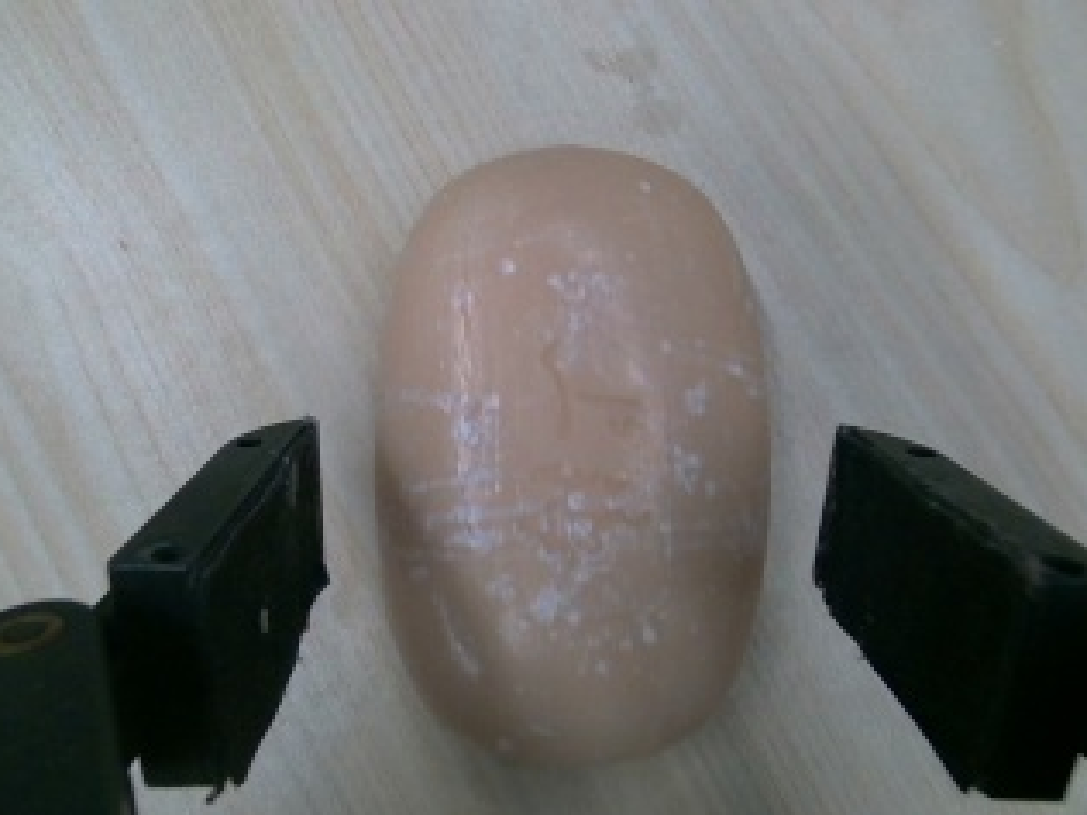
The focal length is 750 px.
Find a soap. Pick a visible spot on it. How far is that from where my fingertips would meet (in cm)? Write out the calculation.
Where the fingertips would meet: at (556, 455), depth ≈ 11.2 cm
Soap: at (572, 366), depth ≈ 10.4 cm
Forward = object depth - fingertip depth = 10.4 - 11.2 = -0.8 cm
Right of the fingertips ≈ 0.2 cm
Down from the fingertips ≈ -1.3 cm
Total distance = sqrt(forward^2 + right^2 + down^2) = sqrt((-0.8)^2 + 0.2^2 + (-1.3)^2) = 1.5 cm
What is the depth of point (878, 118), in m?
0.13
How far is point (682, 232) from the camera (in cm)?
10.9
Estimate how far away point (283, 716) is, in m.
0.13
